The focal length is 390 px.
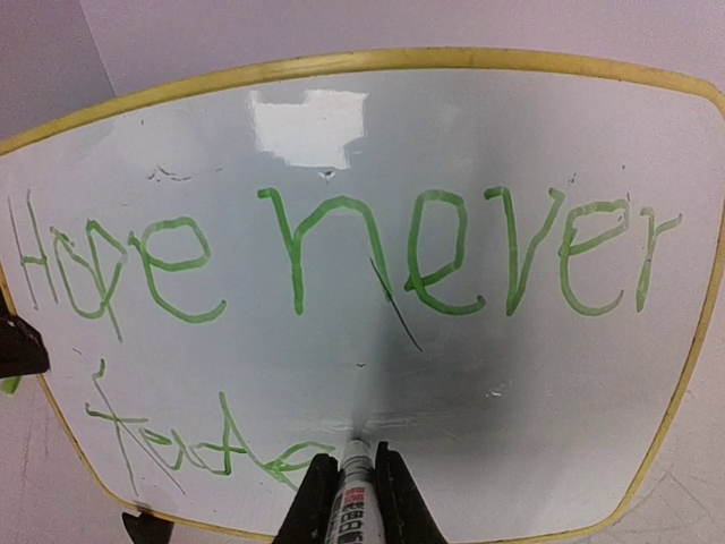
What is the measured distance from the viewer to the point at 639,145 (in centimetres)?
9.4

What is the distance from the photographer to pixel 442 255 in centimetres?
11.5

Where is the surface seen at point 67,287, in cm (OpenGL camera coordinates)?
(-12.4, -0.6, -13.7)

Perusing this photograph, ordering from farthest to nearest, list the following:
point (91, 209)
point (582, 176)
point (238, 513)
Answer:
1. point (238, 513)
2. point (91, 209)
3. point (582, 176)

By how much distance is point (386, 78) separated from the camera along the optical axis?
97 millimetres

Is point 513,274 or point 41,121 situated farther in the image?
point 41,121

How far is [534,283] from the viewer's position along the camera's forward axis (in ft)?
0.374

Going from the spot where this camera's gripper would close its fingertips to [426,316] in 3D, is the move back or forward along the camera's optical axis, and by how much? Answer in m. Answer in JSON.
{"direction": "forward", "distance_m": 0.029}

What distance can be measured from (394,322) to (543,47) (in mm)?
437

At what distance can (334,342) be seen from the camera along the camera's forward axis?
0.428 ft

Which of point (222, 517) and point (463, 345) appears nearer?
point (463, 345)

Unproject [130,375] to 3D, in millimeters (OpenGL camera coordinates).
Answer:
(-99, -45, -149)

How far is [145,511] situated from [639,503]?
31.2 centimetres

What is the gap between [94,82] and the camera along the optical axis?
0.577 m

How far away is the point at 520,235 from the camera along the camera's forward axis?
0.110 m

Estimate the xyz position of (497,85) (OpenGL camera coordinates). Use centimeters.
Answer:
(3.9, 5.2, -9.5)

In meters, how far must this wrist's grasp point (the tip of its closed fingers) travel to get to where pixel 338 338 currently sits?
0.047

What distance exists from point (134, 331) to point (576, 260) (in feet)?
0.538

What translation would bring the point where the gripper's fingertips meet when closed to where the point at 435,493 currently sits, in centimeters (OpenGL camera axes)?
(3.3, -4.6, -5.8)

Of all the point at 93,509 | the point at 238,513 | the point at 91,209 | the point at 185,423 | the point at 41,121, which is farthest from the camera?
the point at 41,121

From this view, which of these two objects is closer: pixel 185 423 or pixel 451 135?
pixel 451 135

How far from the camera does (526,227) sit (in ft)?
0.356

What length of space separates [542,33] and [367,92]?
16.33 inches

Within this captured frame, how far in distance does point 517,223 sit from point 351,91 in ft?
0.201

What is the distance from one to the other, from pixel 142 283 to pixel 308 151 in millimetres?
80

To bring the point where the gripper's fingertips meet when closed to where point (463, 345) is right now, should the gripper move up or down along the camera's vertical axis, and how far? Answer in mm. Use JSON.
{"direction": "up", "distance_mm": 27}

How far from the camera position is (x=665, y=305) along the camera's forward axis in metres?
0.109
